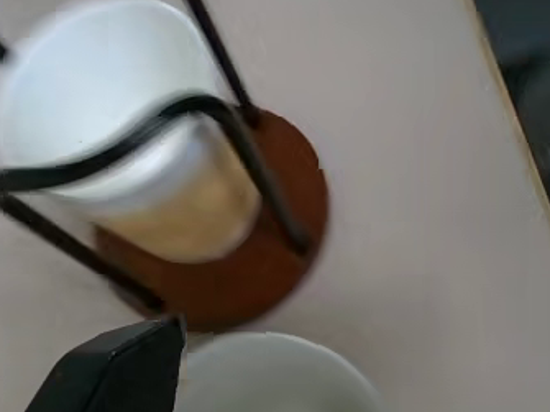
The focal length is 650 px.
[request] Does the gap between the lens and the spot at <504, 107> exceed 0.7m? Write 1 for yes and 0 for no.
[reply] 0
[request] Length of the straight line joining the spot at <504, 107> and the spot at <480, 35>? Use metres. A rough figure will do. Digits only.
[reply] 0.04
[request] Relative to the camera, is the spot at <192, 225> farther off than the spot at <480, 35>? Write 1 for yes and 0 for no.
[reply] 0
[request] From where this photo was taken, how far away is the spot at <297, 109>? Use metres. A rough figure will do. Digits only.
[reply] 0.29
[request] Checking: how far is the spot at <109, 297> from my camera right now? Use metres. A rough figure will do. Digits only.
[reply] 0.27
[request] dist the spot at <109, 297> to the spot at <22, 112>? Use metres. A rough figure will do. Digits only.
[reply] 0.09
